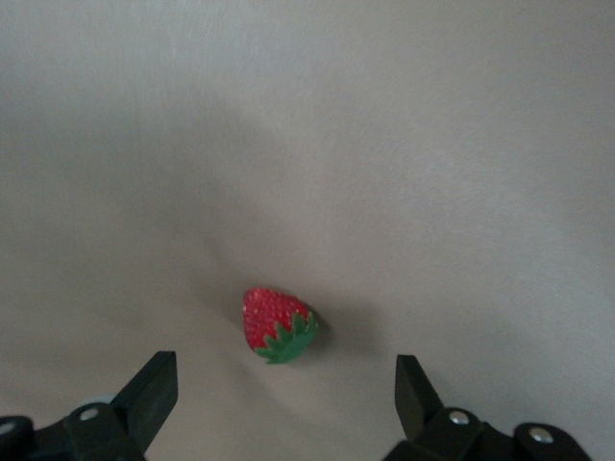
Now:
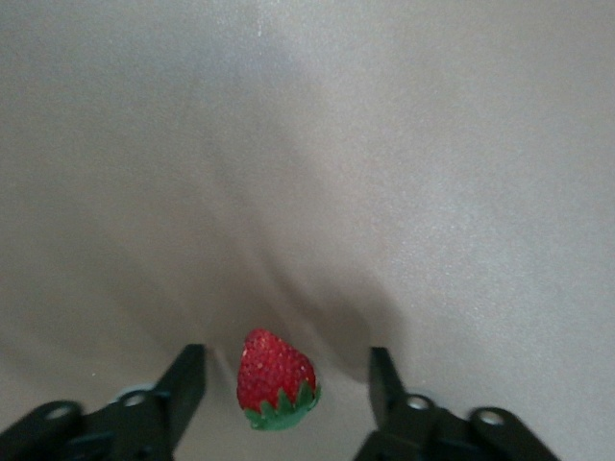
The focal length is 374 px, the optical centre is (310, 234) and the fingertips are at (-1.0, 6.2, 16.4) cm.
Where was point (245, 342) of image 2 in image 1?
[243, 300]
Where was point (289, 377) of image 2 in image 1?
[281, 312]
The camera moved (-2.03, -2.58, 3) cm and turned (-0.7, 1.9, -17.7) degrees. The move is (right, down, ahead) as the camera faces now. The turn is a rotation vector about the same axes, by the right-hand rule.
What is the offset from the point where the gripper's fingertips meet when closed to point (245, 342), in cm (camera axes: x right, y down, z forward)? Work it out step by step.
In image 1: (243, 300)
Lens distortion: small
Corrected for the turn = (243, 300) rotated by (0.7, -1.9, 17.7) degrees = (214, 270)
Shift in y = 270 − 342 = -72 px
Pixels from centre = 270 − 234 = 36 px
Depth = (focal length × move down − pixels from centre × move ahead) / shift = (374 × (-2.58) − 36 × 3) / (-72) = (-964.92 − 108) / (-72) = -1072.92 / (-72) = 14.9 cm
Right of the camera = (x − centre x) × depth / focal length = (245 − 310) × 14.9 / 374 = -2.6 cm
Down from the camera = (y − centre y) × depth / focal length = (342 − 234) × 14.9 / 374 = 4.3 cm
Offset = (right, down, depth) − fingertips = (-2.6, 4.3, 14.9) − (-1.0, 6.2, 16.4) = (-1.6, -1.9, -1.5) cm
Would the fingertips close on that exact spot? no
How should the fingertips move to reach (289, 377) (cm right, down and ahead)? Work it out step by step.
In image 1: (281, 312)
Lens distortion: small
Corrected for the turn = (281, 312) rotated by (0.7, -1.9, 17.7) degrees = (247, 293)
Shift in y = 293 − 377 = -84 px
Pixels from centre = 293 − 234 = 59 px
Depth = (focal length × move down − pixels from centre × move ahead) / shift = (374 × (-2.58) − 59 × 3) / (-84) = (-964.92 − 177) / (-84) = -1141.92 / (-84) = 13.6 cm
Right of the camera = (x − centre x) × depth / focal length = (289 − 310) × 13.6 / 374 = -0.8 cm
Down from the camera = (y − centre y) × depth / focal length = (377 − 234) × 13.6 / 374 = 5.2 cm
Offset = (right, down, depth) − fingertips = (-0.8, 5.2, 13.6) − (-1.0, 6.2, 16.4) = (0.2, -1.0, -2.8) cm
Would the fingertips close on that exact spot? maybe
